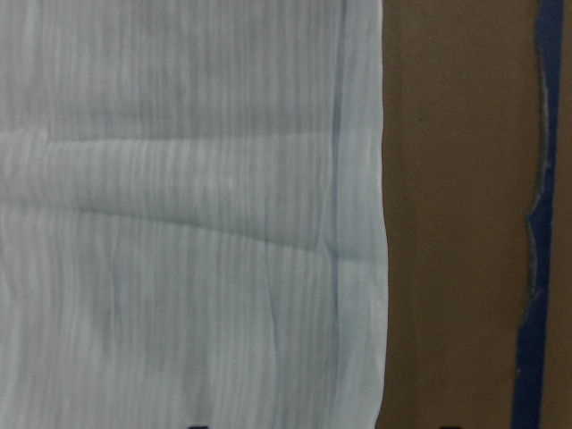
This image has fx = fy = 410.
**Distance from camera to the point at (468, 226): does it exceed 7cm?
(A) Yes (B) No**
A

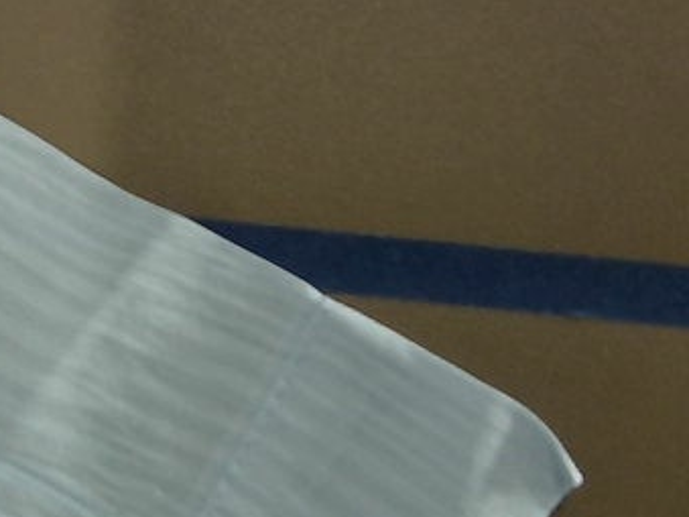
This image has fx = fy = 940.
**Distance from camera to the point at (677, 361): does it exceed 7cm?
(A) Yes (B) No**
A

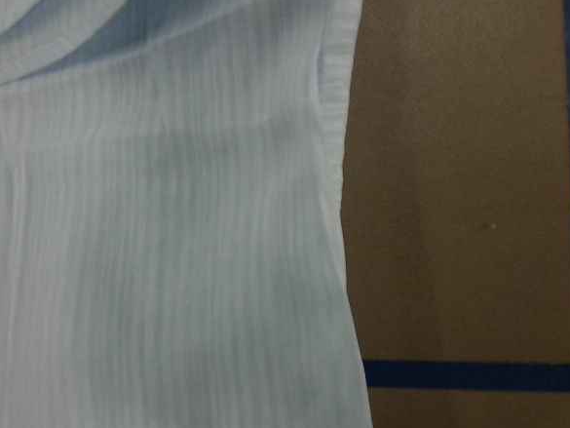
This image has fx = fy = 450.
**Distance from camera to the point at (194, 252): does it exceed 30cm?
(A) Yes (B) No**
B

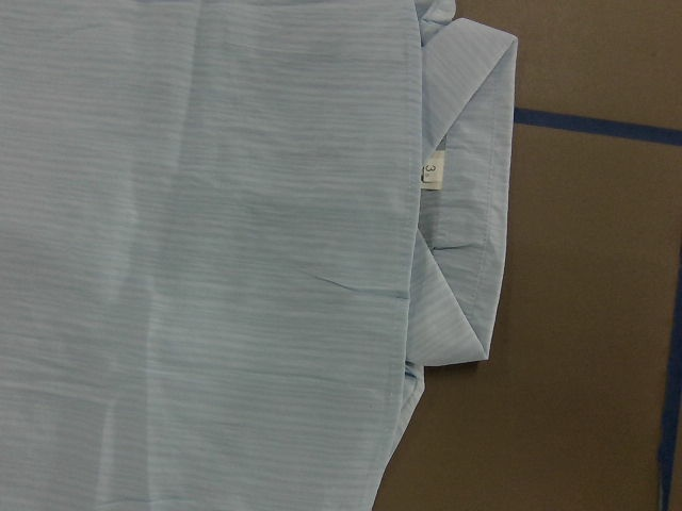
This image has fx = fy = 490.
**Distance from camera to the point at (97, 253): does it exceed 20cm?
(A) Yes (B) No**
A

